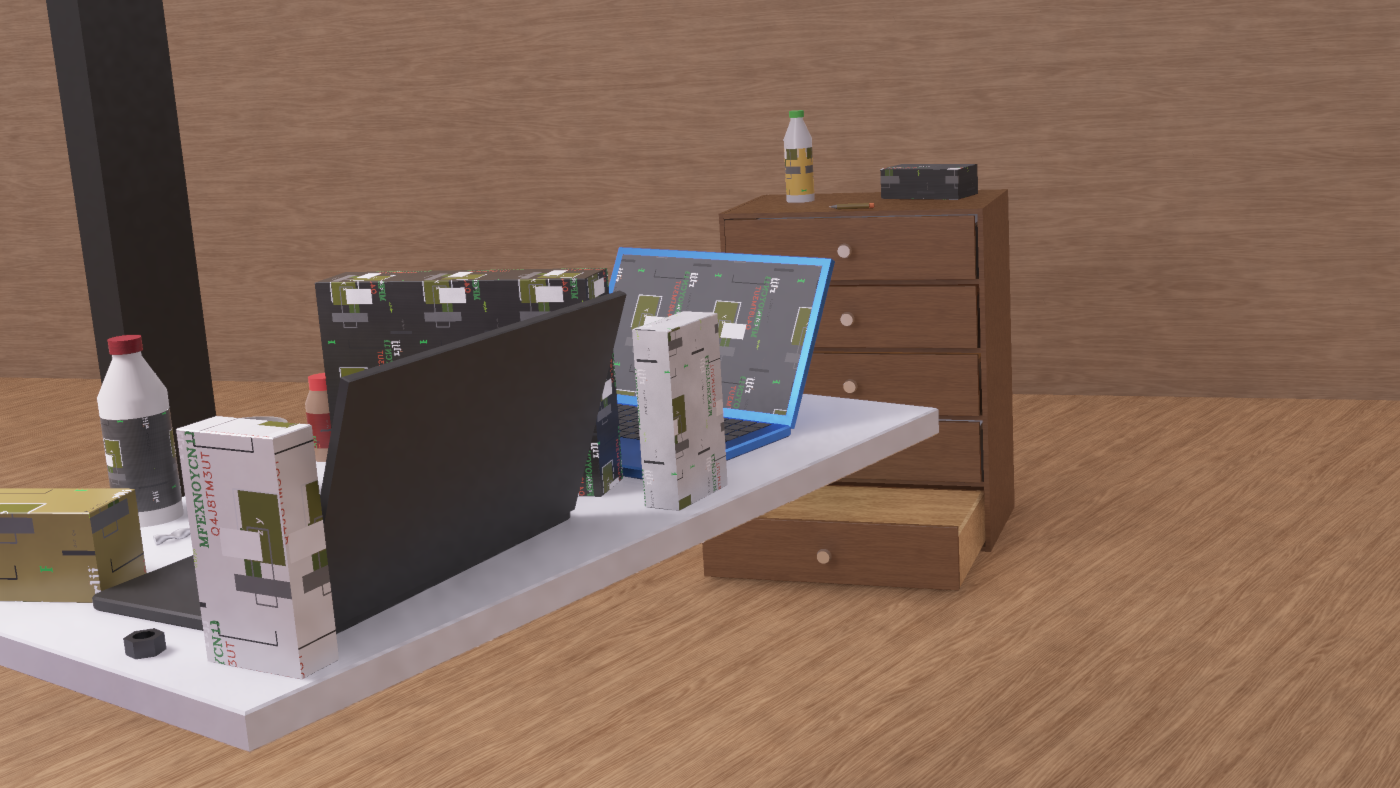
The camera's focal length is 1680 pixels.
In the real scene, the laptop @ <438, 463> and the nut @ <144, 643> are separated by 0.8 ft, point to point.
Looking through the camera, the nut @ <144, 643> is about 4.1 ft away.
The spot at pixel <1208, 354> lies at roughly 14.4 ft from the camera.
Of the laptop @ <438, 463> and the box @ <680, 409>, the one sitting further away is the box.
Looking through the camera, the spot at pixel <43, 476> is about 14.3 ft away.
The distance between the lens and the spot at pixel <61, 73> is 8.4 ft.
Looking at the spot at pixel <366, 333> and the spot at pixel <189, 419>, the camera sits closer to the spot at pixel <366, 333>.
